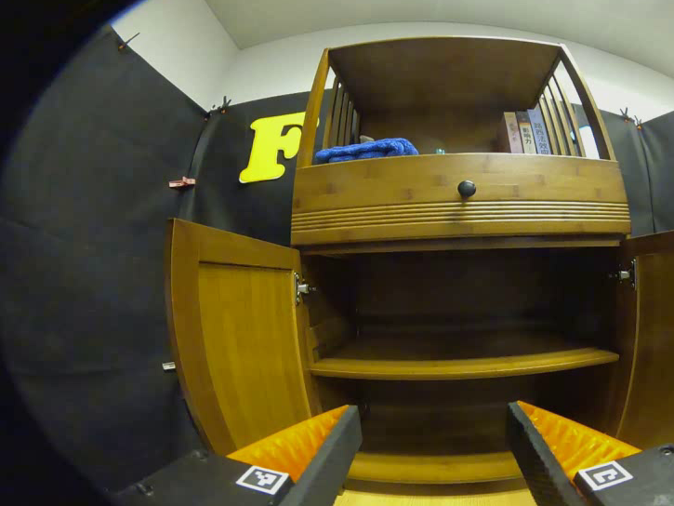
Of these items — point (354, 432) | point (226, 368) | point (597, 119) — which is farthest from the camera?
point (597, 119)

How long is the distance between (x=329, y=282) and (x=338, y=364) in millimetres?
215

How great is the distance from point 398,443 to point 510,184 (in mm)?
691

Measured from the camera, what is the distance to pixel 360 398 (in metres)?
0.755

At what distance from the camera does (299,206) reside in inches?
19.87

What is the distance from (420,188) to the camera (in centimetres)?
43.9

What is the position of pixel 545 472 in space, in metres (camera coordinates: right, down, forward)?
(0.062, 0.087, 0.055)

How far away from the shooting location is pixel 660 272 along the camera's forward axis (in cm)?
20.9

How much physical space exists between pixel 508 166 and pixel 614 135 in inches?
42.06

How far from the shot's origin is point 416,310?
0.789m

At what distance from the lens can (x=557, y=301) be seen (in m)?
0.597

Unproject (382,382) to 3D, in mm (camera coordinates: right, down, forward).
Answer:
(112, 428, 787)

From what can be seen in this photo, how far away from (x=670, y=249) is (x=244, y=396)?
1.805 feet

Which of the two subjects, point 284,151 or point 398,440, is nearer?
point 398,440

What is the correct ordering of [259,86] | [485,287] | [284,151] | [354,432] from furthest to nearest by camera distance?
[259,86]
[284,151]
[485,287]
[354,432]

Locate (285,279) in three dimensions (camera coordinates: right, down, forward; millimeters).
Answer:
(-80, 44, 451)

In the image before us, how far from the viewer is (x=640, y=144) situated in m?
0.719

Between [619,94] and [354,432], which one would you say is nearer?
[354,432]

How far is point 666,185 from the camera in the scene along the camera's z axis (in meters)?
0.608

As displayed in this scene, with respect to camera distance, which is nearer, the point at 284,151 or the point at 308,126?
the point at 308,126

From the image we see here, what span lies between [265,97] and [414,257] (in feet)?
3.643

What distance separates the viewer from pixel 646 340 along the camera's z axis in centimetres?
22.6

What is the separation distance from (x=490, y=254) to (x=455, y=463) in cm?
61.3
